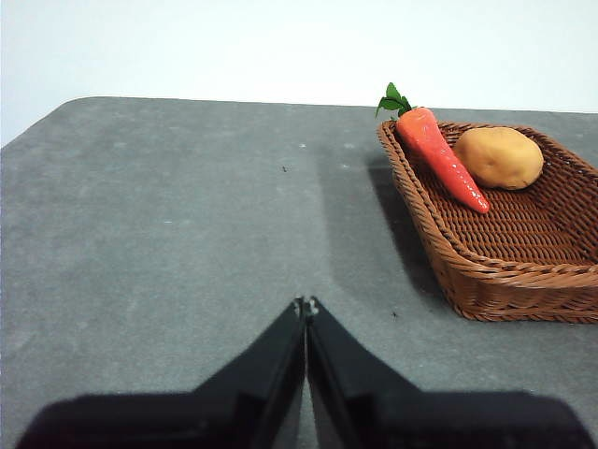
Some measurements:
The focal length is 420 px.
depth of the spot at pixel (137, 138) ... 0.561 metres
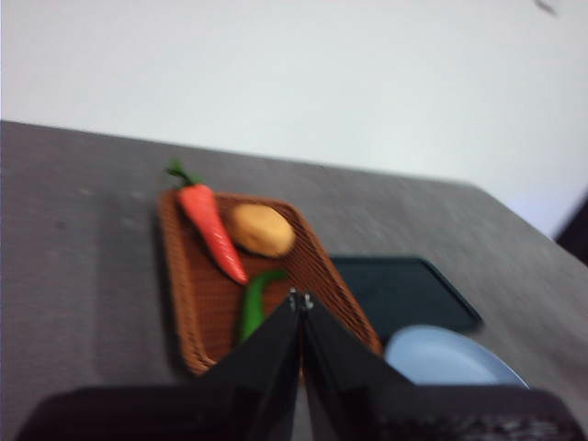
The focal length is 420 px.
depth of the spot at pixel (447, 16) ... 0.846 metres
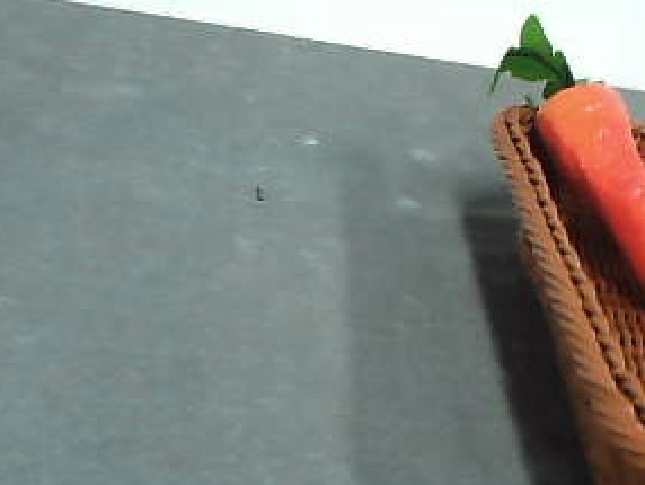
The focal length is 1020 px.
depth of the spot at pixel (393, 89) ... 0.692 metres
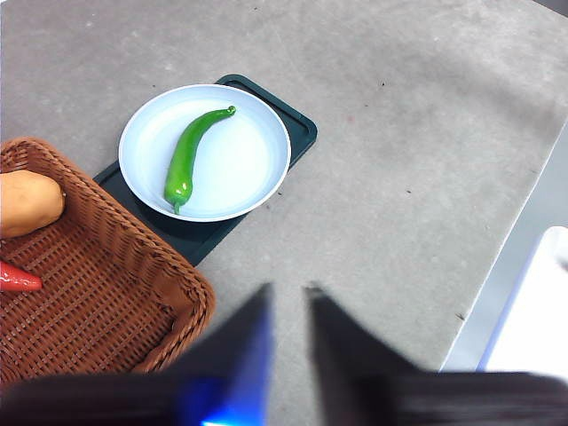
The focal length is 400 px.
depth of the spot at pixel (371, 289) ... 0.451 metres
